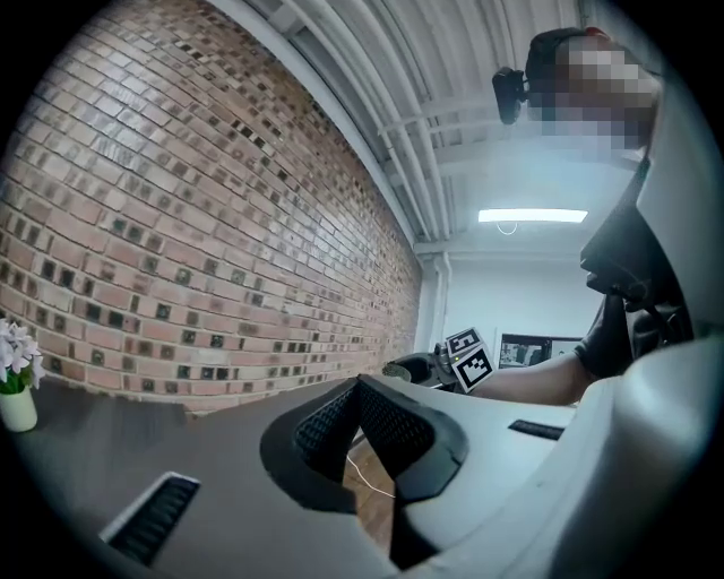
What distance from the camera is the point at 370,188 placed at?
4.329ft

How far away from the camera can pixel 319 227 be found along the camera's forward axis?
2.864 feet

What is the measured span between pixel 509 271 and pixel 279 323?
3160mm

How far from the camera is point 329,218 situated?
3.074 ft

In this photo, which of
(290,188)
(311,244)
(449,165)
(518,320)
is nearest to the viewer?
(290,188)

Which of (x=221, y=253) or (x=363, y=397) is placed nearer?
(x=363, y=397)

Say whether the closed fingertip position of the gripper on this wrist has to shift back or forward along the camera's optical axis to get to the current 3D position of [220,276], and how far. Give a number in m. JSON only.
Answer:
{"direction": "forward", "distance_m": 0.372}

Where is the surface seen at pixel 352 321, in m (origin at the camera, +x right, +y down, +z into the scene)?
(-0.063, 0.247, 1.176)

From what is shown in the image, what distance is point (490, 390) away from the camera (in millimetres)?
236

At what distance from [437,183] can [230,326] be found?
1.848 metres

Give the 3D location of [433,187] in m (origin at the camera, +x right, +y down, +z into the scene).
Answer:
(0.727, -1.000, 1.499)

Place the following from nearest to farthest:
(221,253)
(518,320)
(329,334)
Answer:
(221,253)
(329,334)
(518,320)

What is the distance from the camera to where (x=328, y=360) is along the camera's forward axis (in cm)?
97.3

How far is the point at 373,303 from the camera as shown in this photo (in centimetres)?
144.3

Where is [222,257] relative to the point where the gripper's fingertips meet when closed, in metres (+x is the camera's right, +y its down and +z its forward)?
(-0.483, -0.154, 0.376)

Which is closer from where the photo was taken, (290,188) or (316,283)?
(290,188)

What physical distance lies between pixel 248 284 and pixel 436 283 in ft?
9.705

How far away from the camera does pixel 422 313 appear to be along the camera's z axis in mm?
2886

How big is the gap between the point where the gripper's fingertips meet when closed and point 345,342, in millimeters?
1061

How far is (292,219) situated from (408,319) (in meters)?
2.120

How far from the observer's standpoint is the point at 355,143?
108.0 cm

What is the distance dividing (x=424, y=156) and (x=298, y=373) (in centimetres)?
195.4

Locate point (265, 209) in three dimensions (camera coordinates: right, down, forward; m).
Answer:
(-0.389, -0.312, 0.606)

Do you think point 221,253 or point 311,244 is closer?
point 221,253

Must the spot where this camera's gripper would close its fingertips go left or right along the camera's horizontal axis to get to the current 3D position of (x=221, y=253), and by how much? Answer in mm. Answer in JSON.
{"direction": "left", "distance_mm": 484}

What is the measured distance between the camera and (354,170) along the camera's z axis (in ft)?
3.657

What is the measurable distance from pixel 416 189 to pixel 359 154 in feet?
2.730
